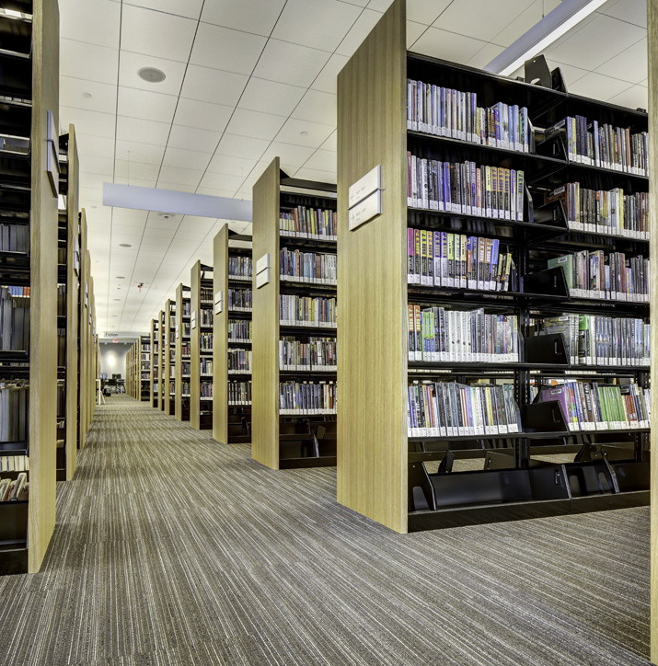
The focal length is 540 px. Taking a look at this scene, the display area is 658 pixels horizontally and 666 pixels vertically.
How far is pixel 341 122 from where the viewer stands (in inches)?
135

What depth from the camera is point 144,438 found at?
23.3 feet

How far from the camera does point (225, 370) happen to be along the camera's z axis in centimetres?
637

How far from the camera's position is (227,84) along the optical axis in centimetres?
498

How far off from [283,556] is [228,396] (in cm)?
421

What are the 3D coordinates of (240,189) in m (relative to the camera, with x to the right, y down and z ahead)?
(-1.27, -2.07, 7.75)

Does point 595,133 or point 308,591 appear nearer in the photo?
point 308,591

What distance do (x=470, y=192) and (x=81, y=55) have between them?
358 cm

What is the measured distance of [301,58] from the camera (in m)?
4.61

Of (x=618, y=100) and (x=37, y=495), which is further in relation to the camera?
(x=618, y=100)

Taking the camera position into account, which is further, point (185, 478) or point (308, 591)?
point (185, 478)

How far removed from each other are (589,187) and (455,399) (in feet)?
6.04

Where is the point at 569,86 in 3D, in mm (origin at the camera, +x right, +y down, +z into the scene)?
(2231, -2297, 5104)

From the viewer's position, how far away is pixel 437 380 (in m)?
4.85

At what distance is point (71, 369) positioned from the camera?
422 cm

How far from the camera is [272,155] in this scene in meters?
6.56

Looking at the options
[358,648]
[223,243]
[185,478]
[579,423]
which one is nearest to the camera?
[358,648]

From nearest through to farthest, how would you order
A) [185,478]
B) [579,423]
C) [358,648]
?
[358,648] < [579,423] < [185,478]

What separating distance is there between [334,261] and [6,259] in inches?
114

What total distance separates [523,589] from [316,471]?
271cm

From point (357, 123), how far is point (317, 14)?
55.6 inches

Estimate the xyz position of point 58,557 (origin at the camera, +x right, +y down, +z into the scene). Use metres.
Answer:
(-1.18, 0.98, 2.33)

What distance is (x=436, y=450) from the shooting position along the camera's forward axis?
203 inches
